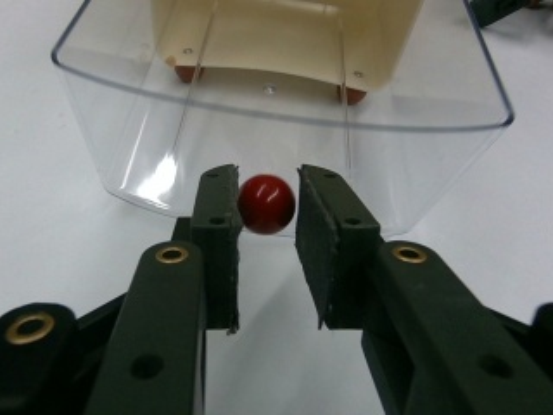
Report the depth difference of the spot at (108, 255) with respect to the red knob at pixel (266, 204). In centimeters, please. No need to be exact.
3

Tell me the distance from the viewpoint to the spot at (519, 255). In centimeters, please. No need to be exact.
17

The red knob at pixel (266, 204) from the spot at (108, 255), distance in centimeters? No need to be exact.
7

